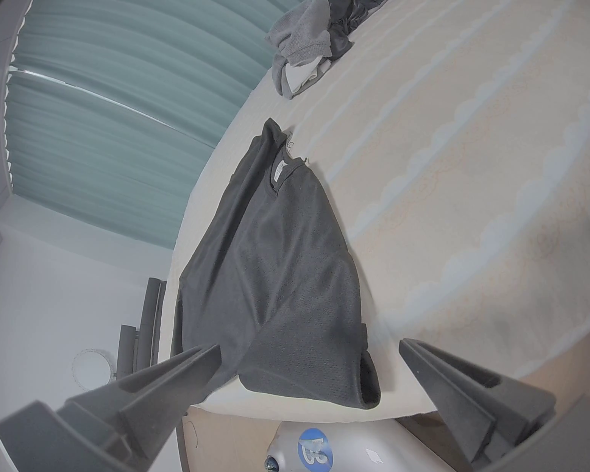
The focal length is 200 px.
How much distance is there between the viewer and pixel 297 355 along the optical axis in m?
0.124

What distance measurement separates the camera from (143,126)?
1301 mm

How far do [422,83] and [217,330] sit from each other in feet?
1.365

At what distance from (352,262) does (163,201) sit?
7.713 ft

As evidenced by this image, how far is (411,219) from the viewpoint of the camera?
120 mm

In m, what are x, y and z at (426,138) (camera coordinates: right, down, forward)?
(0.101, -0.077, 0.125)

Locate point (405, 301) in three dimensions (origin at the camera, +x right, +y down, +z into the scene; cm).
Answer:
(6.8, 4.0, 10.7)

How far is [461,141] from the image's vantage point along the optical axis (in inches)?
4.00

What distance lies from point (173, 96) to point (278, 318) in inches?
71.76

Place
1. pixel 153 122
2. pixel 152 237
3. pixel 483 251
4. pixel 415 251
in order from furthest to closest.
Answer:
pixel 152 237 → pixel 153 122 → pixel 415 251 → pixel 483 251

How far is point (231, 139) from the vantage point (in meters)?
0.843

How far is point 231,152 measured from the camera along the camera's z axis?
2.333 feet

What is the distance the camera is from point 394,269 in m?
0.120

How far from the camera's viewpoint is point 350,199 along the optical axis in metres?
0.172

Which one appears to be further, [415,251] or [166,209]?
[166,209]

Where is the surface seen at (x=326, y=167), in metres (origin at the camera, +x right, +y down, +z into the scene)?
(0.036, -0.078, 0.214)

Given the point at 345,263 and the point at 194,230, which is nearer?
the point at 345,263

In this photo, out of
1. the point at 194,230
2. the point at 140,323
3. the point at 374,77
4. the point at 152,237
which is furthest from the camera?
the point at 152,237

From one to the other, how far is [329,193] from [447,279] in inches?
5.33

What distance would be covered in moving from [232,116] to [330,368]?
1785mm

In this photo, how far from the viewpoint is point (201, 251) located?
493mm

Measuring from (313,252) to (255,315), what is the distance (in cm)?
10.7
